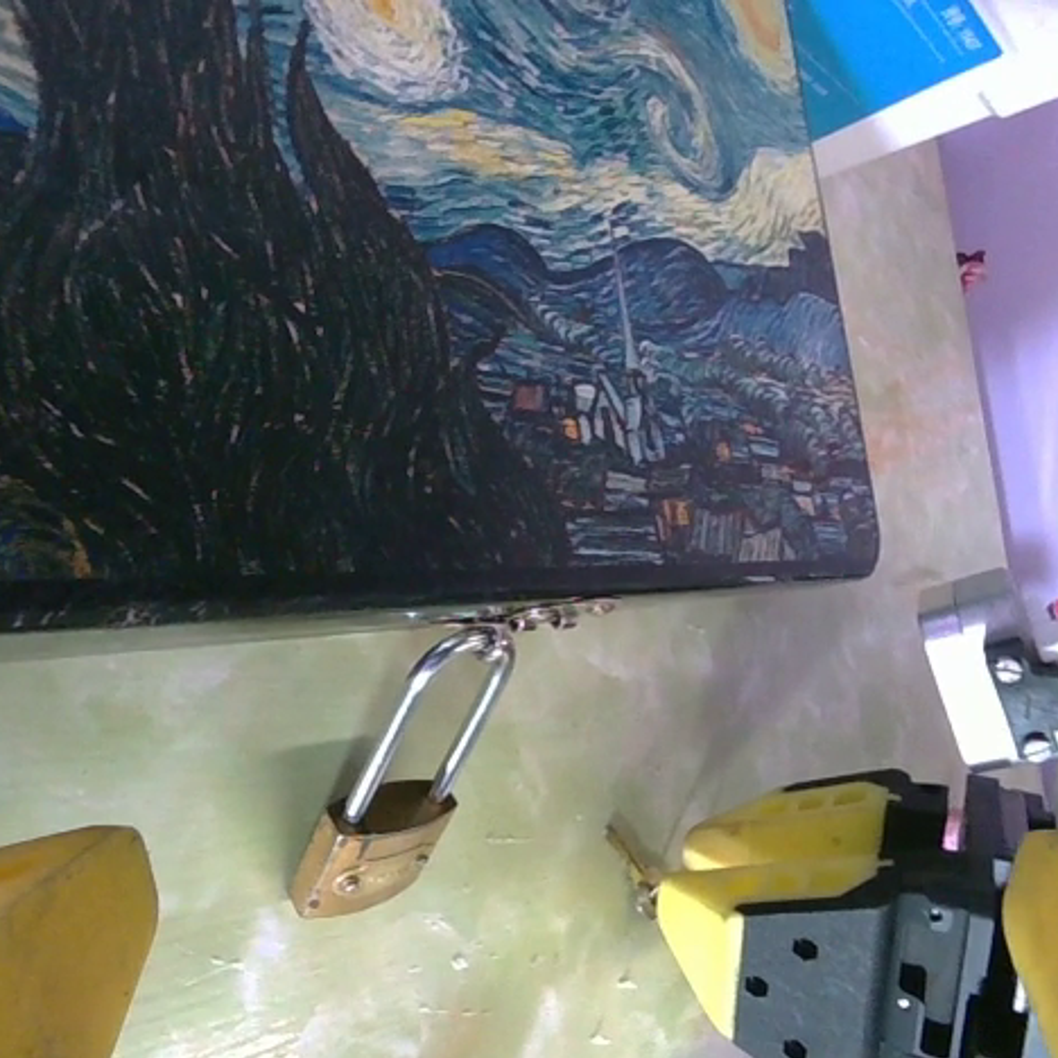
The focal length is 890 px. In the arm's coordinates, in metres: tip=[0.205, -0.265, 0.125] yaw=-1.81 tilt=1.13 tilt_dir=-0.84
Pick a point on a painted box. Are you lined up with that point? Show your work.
Painted box: at (410, 295)
Where the gripper would land, going straight down: (122, 822)
Error right in the picture ~ -0.010 m, ignoring height (the point only appears right of the landing spot because of the viewpoint)
Error up in the picture ~ 0.071 m
Picture right, in the arm's axes = (cos(yaw), sin(yaw)) = (cos(-1.81), sin(-1.81)) = (-0.237, -0.972)
Picture up, in the arm's axes = (-sin(yaw), cos(yaw)) = (0.972, -0.237)
Move = error right * picture right + error up * picture up = -0.010 * (-0.237, -0.972) + 0.071 * (0.972, -0.237) = (0.071, -0.007) m
Target = tip + move = (0.205, -0.265) + (0.071, -0.007) = (0.276, -0.272) m
Length of the move = sqrt(0.071**2 + (-0.007)**2) = 0.071 m
Lined up (within 0.02 m)? 0.071 >= 0.02, so no
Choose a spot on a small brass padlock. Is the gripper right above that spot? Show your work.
Small brass padlock: at (376, 842)
Where the gripper would land, going straight down: (122, 822)
Error right in the picture ~ 0.041 m
Error up in the picture ~ -0.002 m
Picture right, in the arm's axes = (cos(yaw), sin(yaw)) = (cos(-1.81), sin(-1.81)) = (-0.237, -0.972)
Picture up, in the arm's axes = (-sin(yaw), cos(yaw)) = (0.972, -0.237)
Move = error right * picture right + error up * picture up = 0.041 * (-0.237, -0.972) + (-0.002) * (0.972, -0.237) = (-0.012, -0.039) m
Target = tip + move = (0.205, -0.265) + (-0.012, -0.039) = (0.193, -0.304) m
Length of the move = sqrt((-0.012)**2 + (-0.039)**2) = 0.041 m
Lined up (within 0.02 m)? 0.041 >= 0.02, so no
